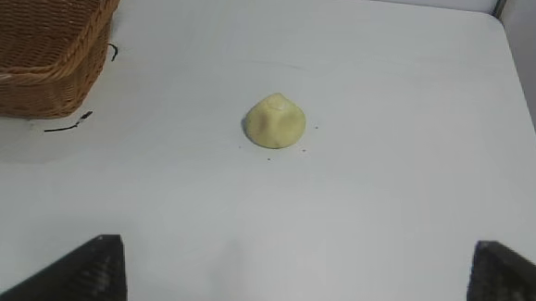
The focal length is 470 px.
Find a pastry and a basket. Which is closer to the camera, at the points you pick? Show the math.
Pastry: pixel (275, 120), depth ≈ 45.7 cm
Basket: pixel (51, 33), depth ≈ 57.9 cm
Comparison: 45.7 < 57.9
Answer: pastry
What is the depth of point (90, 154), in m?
0.46
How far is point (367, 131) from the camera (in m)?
0.50
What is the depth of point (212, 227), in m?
0.41
